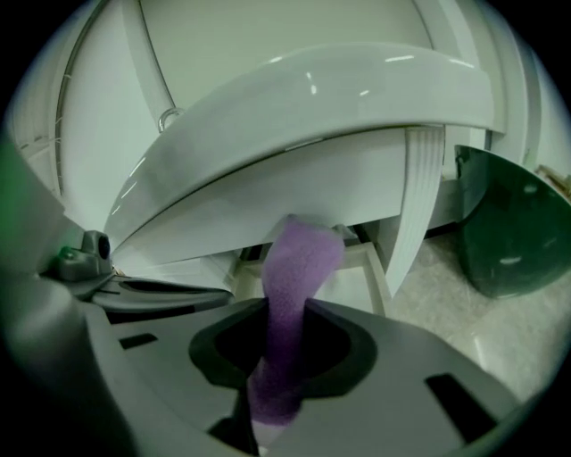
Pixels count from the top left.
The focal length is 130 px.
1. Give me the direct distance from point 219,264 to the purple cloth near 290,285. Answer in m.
Approximately 0.193 m
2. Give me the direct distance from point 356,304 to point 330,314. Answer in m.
Approximately 0.174 m
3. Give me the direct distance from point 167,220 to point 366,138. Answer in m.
Approximately 0.236 m
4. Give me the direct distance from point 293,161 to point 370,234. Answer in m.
Approximately 0.217 m
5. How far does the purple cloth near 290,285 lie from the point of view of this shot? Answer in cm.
Approximately 9.2 cm
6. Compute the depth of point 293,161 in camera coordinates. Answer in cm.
Approximately 9.9 cm
